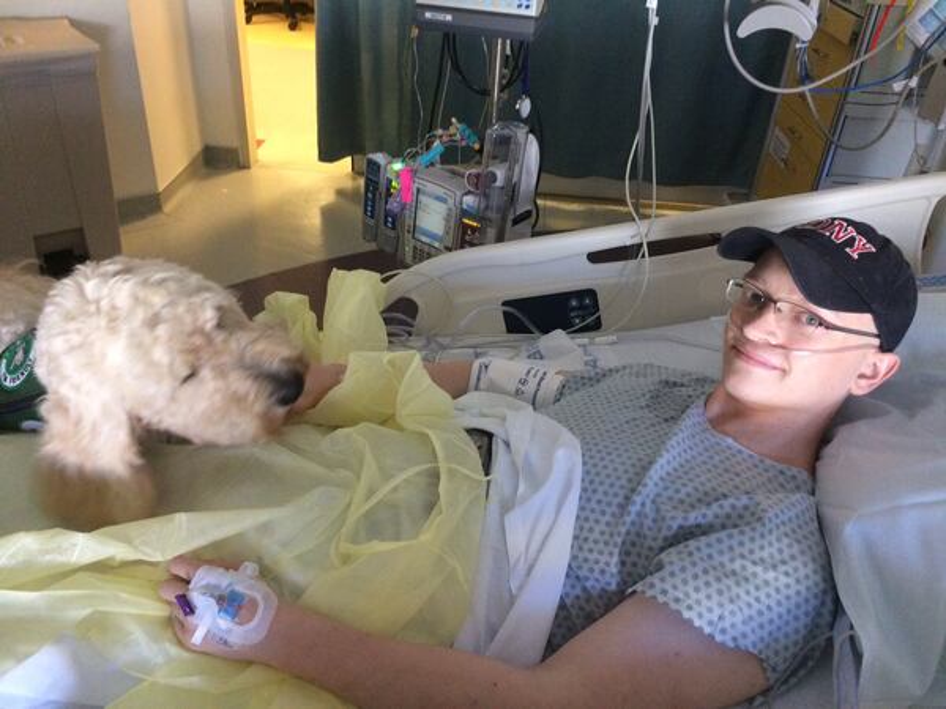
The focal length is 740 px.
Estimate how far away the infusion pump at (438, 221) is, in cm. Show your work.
Edge pixels: (437, 166), (422, 262)
Actual size ≈ 29.5 cm
Size in the image = √((437 - 422)² + (262 - 166)²) = 97 px
Distance from the camera = focal length · actual size / size in the image = 740 · 29.5 / 97 = 225.1 cm
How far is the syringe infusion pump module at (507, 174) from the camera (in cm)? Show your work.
Edge pixels: (512, 121), (501, 242)
Actual size ≈ 35.5 cm
Size in the image = √((512 - 501)² + (242 - 121)²) = 121 px
Distance from the camera = focal length · actual size / size in the image = 740 · 35.5 / 121 = 217.1 cm
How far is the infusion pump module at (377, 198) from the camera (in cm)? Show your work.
Edge pixels: (378, 152), (367, 242)
Actual size ≈ 30.5 cm
Size in the image = √((378 - 367)² + (242 - 152)²) = 91 px
Distance from the camera = focal length · actual size / size in the image = 740 · 30.5 / 91 = 248.0 cm
